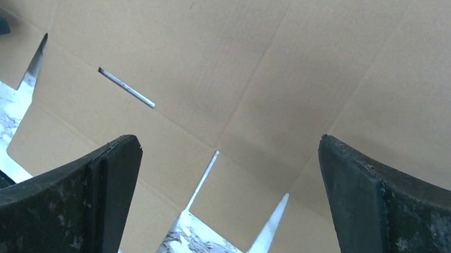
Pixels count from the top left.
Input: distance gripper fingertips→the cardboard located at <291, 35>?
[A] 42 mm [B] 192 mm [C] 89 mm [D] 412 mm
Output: C
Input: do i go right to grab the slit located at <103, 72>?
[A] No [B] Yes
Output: A
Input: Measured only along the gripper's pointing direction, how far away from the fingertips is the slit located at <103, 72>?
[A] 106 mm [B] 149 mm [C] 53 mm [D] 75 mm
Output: A
